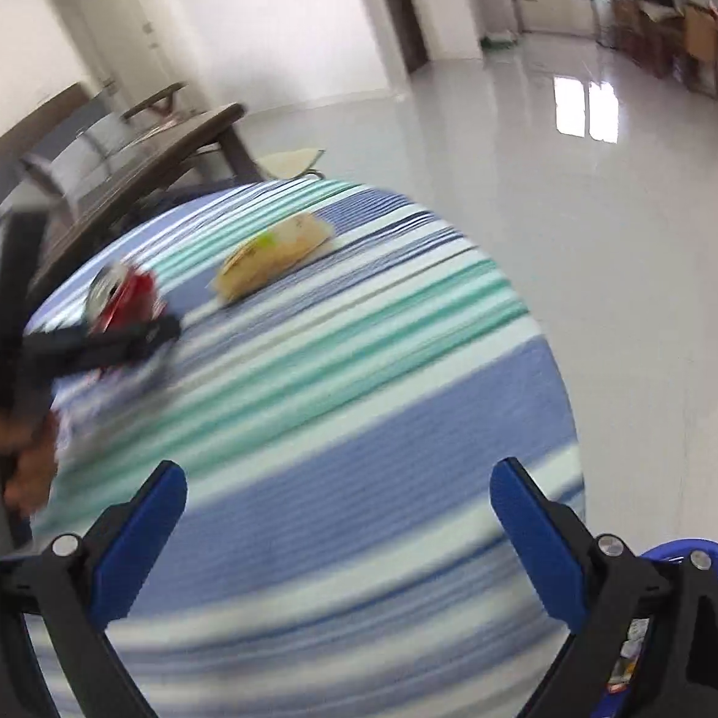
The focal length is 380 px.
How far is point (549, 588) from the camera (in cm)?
7.0
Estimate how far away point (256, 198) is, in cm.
36.8
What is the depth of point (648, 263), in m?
0.703
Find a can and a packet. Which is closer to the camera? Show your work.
Can: pixel (125, 295), depth ~ 22.4 cm
Packet: pixel (274, 252), depth ~ 24.9 cm
Comparison: 22.4 < 24.9
Closer: can
